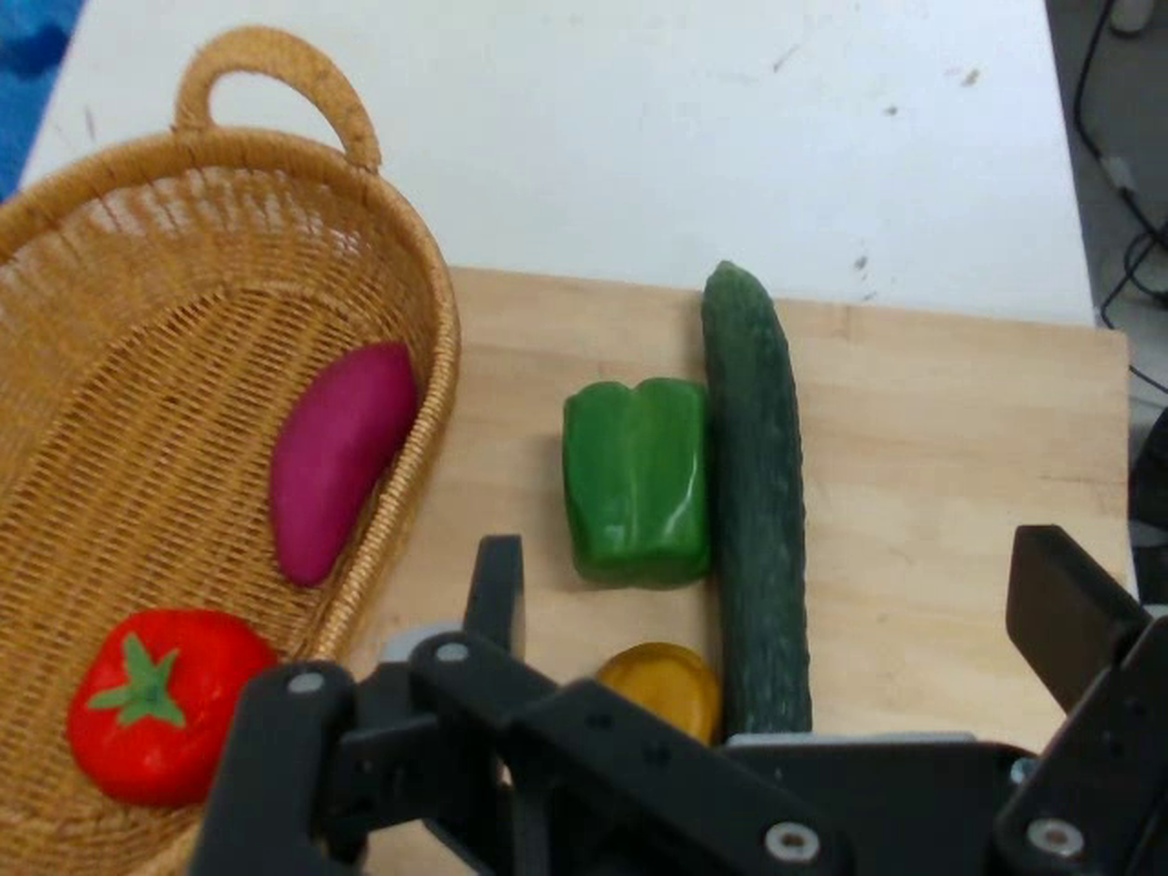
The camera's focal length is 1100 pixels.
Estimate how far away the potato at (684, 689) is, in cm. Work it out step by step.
True span: about 4.4 cm
Edge pixels: (620, 652), (720, 710)
Span in the image = sqrt((720 - 620)^2 + (710 - 652)^2) = 116 px
Depth = focal length * true span / span in the image = 1100 * 4.4 / 116 = 41.7 cm
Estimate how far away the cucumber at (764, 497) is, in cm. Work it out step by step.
True span: about 3.7 cm
Edge pixels: (711, 500), (802, 496)
Span in the image = sqrt((802 - 711)^2 + (500 - 496)^2) = 91 px
Depth = focal length * true span / span in the image = 1100 * 3.7 / 91 = 44.7 cm
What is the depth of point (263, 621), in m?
0.490
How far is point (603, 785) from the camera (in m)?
0.105
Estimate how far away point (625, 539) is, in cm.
43.7
